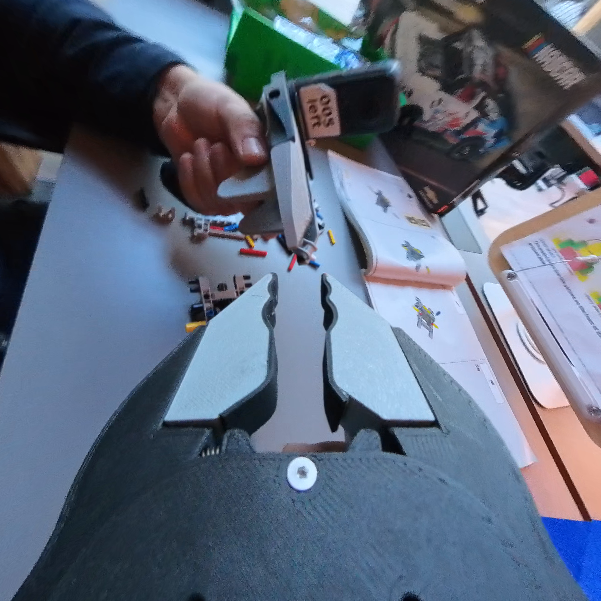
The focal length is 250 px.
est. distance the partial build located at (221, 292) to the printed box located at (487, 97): 522 millimetres
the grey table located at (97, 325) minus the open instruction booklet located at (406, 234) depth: -217 millimetres
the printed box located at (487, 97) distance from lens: 405 millimetres
